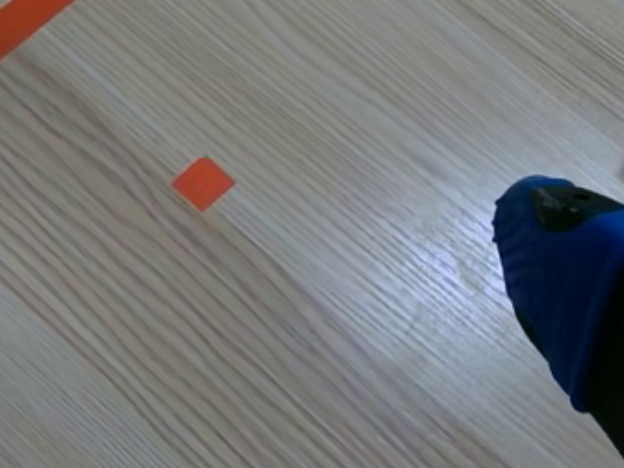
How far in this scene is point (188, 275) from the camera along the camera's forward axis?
30.5 cm

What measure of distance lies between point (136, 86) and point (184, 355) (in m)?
0.123

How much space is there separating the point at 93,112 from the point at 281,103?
0.276ft

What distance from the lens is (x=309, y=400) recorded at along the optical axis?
0.975 feet

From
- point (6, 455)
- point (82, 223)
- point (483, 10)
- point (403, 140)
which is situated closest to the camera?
point (6, 455)

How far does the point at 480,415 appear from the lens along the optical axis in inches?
12.02

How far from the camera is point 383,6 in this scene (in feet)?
1.174

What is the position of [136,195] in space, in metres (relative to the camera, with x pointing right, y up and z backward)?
(-0.075, 0.017, -0.311)

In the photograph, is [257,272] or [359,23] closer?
[257,272]

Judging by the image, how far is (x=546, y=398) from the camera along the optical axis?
0.311m

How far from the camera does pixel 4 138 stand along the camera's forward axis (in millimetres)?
310

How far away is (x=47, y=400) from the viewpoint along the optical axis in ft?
0.926

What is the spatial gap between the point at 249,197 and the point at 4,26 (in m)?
0.138

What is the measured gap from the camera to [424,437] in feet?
0.982

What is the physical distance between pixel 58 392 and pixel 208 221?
0.296 feet

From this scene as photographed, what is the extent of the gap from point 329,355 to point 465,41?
171mm

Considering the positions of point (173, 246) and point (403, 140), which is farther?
point (403, 140)

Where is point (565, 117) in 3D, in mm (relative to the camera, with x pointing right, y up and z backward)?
(125, 57, -354)

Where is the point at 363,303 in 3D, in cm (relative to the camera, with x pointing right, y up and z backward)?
(2.2, -2.9, -31.2)

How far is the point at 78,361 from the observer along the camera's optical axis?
0.945ft

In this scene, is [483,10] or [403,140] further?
[483,10]

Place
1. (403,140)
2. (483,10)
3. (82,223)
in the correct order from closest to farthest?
1. (82,223)
2. (403,140)
3. (483,10)

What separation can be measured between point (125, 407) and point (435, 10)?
238 millimetres
